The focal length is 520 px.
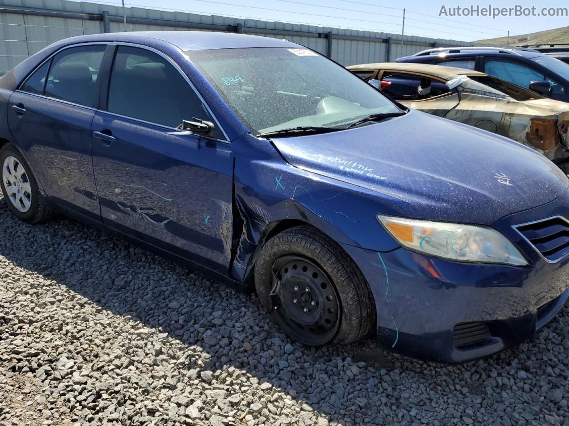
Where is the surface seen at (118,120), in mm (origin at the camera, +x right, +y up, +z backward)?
(-1155, 648, -3630)

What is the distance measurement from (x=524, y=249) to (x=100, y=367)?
2278mm

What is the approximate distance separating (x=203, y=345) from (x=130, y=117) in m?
1.64

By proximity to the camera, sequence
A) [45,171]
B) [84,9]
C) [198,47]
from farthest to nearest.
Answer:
[84,9] > [45,171] > [198,47]

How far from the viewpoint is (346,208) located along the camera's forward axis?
2.60 metres

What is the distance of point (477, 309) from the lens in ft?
8.12

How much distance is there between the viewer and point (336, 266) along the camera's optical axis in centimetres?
265

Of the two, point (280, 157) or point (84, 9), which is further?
point (84, 9)

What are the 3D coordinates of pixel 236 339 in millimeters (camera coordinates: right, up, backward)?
(-284, -743, -3061)

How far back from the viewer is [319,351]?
298 cm

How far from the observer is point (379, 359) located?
2.92 meters

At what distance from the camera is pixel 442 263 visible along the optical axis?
2432 mm

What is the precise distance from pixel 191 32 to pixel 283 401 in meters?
2.75

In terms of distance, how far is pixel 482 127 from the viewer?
573 centimetres

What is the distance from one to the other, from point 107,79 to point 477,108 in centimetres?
399

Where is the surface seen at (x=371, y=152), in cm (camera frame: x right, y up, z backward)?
(49, 34, -293)

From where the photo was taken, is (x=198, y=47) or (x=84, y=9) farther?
(x=84, y=9)

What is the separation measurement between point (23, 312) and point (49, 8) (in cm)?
800

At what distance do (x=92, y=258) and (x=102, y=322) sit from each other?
1015 mm

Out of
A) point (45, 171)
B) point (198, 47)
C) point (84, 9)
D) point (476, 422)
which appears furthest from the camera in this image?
point (84, 9)

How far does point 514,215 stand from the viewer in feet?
8.54

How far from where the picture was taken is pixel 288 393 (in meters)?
2.65

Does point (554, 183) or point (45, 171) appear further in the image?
point (45, 171)
